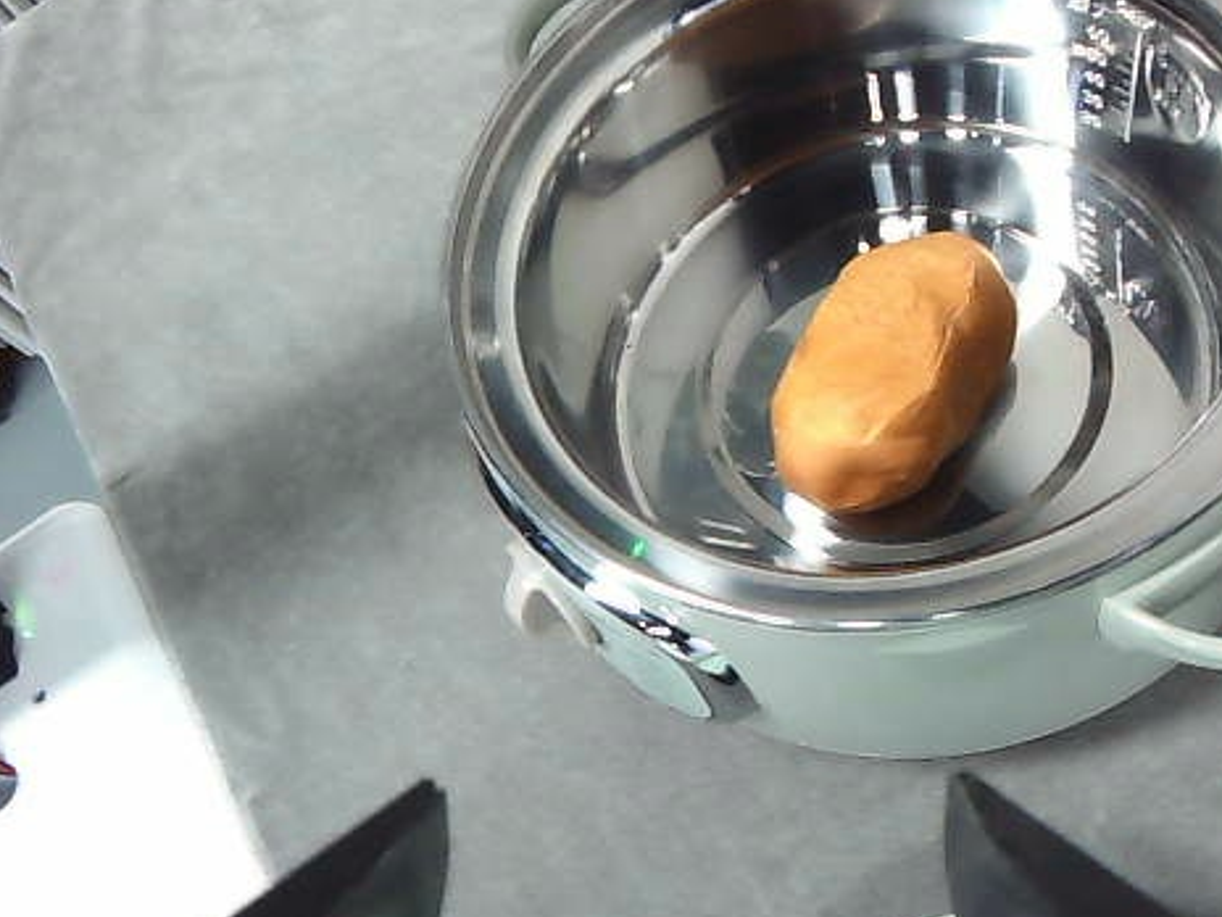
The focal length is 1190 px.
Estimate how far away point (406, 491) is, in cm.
48.0
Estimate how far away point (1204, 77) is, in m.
0.326
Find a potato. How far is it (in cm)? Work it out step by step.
Pixel: (899, 362)
Edge pixels: (816, 504), (971, 241)
Apparent size = √((971 - 816)² + (504 - 241)²) = 305 px
Physical size ≈ 8.8 cm
Depth = focal length · physical size / apparent size = 1190 · 8.8 / 305 = 34.3 cm
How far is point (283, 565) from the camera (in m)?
0.480
